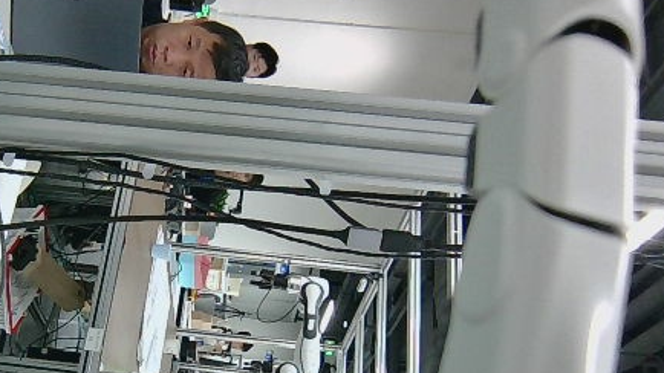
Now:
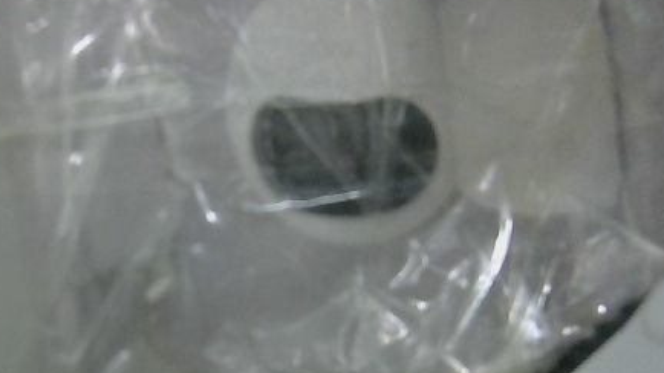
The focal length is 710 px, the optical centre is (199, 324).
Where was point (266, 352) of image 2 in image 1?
out of view
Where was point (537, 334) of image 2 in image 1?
out of view
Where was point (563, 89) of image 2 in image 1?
out of view
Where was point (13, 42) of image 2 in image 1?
out of view
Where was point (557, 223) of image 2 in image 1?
out of view
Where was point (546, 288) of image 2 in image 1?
out of view
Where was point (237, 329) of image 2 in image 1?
out of view
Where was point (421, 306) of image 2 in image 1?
out of view
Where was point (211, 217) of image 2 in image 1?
out of view
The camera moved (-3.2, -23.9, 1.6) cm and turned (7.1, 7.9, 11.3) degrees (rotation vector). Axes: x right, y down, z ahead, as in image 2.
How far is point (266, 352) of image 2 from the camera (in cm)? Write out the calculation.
Match in image 1: out of view, so can't triangulate
Depth by eye ~ 16.0 cm
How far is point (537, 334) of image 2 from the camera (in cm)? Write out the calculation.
Match in image 1: out of view, so can't triangulate
Depth by eye ~ 17.2 cm
